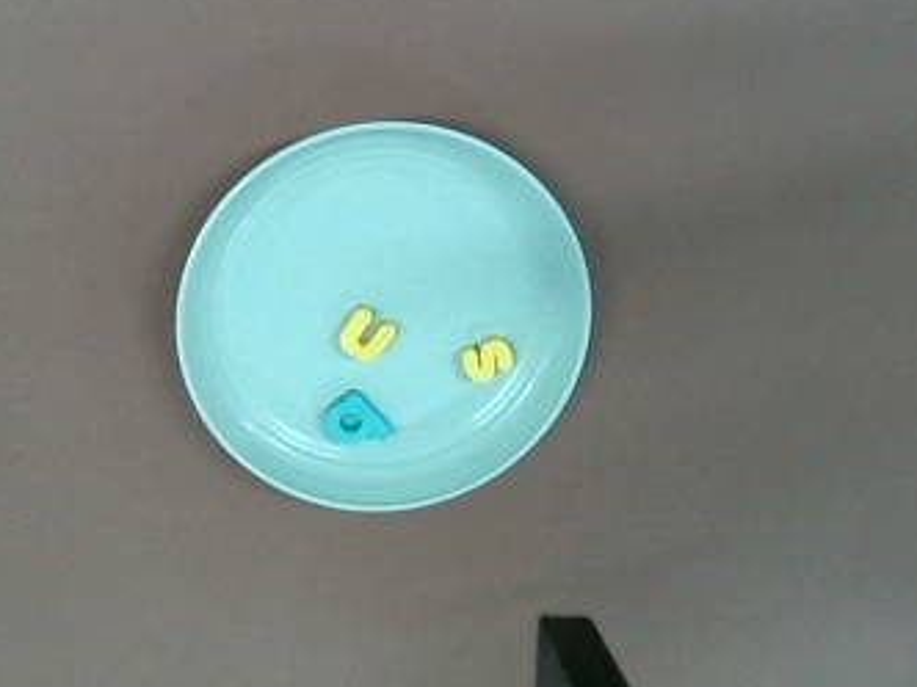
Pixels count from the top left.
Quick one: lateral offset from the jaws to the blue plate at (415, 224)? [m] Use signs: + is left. -0.069
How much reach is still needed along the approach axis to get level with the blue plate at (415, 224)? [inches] 14.1
